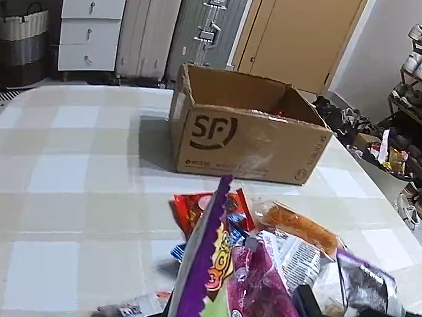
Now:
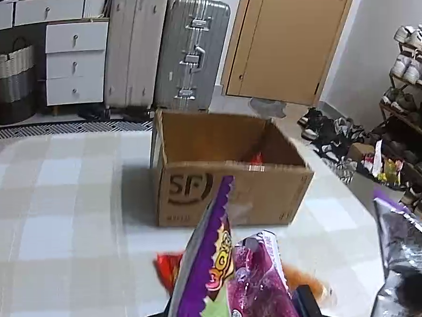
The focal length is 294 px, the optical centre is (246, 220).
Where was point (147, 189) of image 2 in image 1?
[166, 138]
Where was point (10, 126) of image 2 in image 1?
[18, 88]
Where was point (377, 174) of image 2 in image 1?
[382, 161]
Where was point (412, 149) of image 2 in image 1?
[417, 145]
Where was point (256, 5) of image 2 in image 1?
out of view
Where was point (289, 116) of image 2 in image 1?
hidden
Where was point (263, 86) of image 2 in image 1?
[273, 71]
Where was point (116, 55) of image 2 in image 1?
[131, 26]
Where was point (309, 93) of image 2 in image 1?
[319, 81]
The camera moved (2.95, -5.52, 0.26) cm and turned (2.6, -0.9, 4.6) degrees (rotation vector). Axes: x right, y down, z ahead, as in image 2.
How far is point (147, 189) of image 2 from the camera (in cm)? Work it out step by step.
Match in image 1: (166, 138)
Lens distortion: too large to triangulate
Depth ≈ 50.3 cm
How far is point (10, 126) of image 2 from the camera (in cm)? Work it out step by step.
Match in image 1: (18, 88)
Lens distortion: too large to triangulate
Depth ≈ 150.9 cm
